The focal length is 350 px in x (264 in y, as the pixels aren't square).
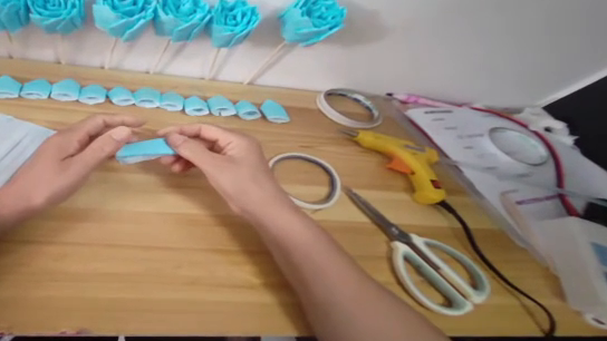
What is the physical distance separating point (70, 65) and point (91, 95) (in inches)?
3.44

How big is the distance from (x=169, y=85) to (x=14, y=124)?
21.3 centimetres

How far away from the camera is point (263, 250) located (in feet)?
1.160

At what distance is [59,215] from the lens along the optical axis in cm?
26.5

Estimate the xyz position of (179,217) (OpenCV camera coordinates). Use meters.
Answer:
(-0.110, 0.061, 0.326)

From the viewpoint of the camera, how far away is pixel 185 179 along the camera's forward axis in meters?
0.354

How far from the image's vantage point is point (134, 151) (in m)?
0.279

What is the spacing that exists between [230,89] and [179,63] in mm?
86

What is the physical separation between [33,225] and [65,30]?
267 millimetres

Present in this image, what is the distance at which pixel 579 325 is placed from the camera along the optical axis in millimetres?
509

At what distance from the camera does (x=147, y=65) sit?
425 mm

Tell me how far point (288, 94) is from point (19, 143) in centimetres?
38.0

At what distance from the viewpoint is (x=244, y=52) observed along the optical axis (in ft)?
1.498

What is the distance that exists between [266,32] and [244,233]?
31.9 centimetres

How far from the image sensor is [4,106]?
286 mm

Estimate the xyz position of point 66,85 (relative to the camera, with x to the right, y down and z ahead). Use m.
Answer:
(-0.262, -0.133, 0.341)

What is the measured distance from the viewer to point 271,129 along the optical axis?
0.473 metres

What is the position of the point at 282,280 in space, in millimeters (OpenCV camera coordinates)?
(-20, 129, 346)
